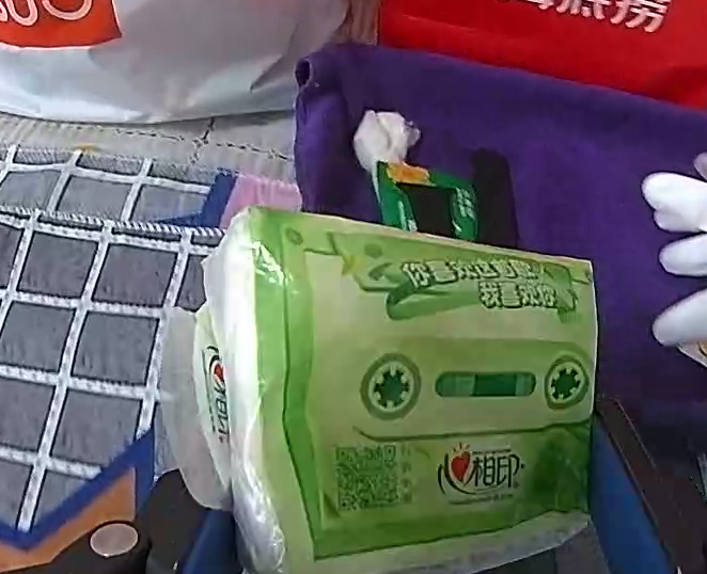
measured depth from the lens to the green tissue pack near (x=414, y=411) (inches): 3.8
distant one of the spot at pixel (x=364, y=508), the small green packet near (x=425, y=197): small green packet near (x=425, y=197)
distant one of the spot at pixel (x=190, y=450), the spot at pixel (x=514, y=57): spot at pixel (x=514, y=57)
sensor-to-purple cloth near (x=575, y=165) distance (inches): 14.3
